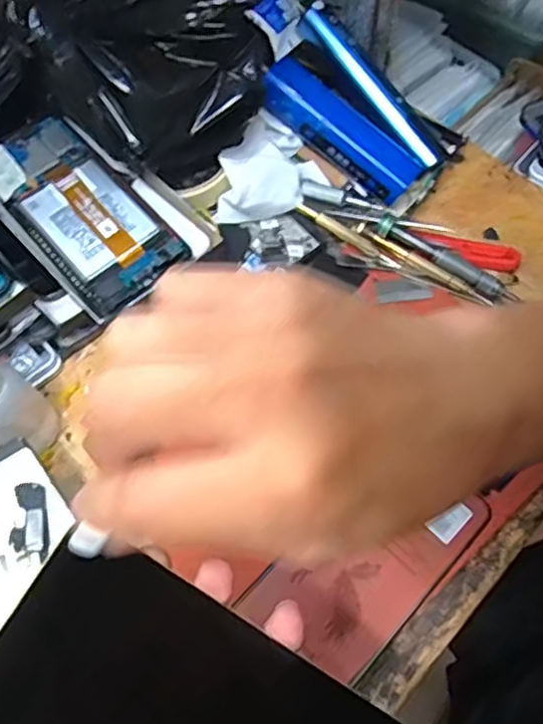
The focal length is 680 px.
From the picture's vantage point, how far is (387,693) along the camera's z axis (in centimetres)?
36.4

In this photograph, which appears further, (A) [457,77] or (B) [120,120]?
(A) [457,77]

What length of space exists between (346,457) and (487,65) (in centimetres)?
64.0

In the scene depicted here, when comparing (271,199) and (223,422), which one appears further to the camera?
(271,199)

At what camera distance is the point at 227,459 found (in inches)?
7.19

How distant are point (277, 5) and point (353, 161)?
0.14m

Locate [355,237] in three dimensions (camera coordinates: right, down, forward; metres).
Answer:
(0.059, -0.088, 0.474)

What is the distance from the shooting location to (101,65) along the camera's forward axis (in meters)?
0.39

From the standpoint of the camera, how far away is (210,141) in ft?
1.44

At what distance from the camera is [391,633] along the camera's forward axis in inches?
14.68

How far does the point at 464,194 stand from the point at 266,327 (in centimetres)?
36.2

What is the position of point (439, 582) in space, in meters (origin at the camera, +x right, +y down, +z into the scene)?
(0.094, 0.122, 0.388)

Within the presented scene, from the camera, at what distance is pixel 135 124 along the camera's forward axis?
41.2 centimetres

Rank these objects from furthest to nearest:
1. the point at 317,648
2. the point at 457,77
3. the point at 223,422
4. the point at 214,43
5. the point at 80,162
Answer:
the point at 457,77 > the point at 80,162 > the point at 214,43 > the point at 317,648 > the point at 223,422

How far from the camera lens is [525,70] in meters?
0.67

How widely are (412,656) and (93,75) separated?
37.4 centimetres

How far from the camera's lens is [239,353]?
190 mm

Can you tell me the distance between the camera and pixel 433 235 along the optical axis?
47.6 centimetres

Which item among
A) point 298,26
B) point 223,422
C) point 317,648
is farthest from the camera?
point 298,26

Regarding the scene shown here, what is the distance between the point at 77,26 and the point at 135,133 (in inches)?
2.69

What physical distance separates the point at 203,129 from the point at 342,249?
0.13 m

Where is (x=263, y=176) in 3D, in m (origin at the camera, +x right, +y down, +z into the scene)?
(-0.006, -0.129, 0.461)

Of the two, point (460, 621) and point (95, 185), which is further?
point (95, 185)
